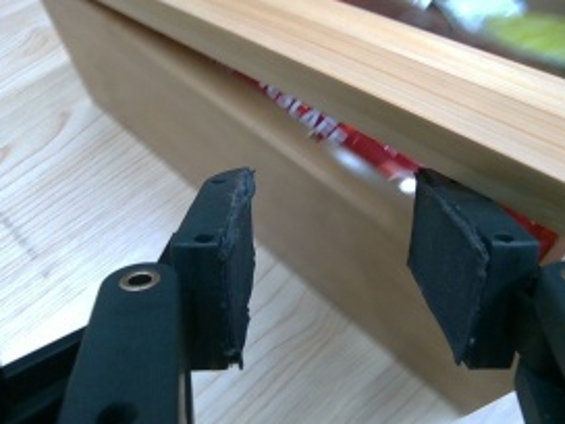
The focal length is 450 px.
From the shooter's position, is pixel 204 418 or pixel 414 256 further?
pixel 204 418

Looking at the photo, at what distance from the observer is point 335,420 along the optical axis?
0.501 feet

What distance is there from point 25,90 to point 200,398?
193 mm

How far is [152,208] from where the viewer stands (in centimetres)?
20.3

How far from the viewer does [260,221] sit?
0.17 meters

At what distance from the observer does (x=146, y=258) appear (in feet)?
0.62

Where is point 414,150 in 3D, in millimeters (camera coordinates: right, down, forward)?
(28, -13, 93)

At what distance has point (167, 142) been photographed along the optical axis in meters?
0.20

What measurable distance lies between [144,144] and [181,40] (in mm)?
93

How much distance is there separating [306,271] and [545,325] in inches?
4.34

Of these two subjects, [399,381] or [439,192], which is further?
[399,381]

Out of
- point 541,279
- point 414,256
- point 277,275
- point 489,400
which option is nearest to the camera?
point 541,279

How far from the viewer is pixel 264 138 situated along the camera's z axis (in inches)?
5.12

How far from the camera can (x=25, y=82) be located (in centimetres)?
25.3

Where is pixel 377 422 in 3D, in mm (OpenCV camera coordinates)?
(32, 72, 152)

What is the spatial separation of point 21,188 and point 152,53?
0.11 meters

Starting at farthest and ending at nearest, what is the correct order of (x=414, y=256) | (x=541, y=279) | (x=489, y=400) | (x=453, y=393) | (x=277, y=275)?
(x=277, y=275) → (x=453, y=393) → (x=489, y=400) → (x=414, y=256) → (x=541, y=279)

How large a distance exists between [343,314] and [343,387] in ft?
0.09

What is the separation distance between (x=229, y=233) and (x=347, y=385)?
0.10 metres

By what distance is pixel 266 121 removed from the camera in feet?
0.43

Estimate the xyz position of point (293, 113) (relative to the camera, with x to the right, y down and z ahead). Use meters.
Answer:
(0.003, -0.029, 0.131)

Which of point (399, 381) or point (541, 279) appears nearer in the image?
point (541, 279)

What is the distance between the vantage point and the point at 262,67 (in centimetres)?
11.1
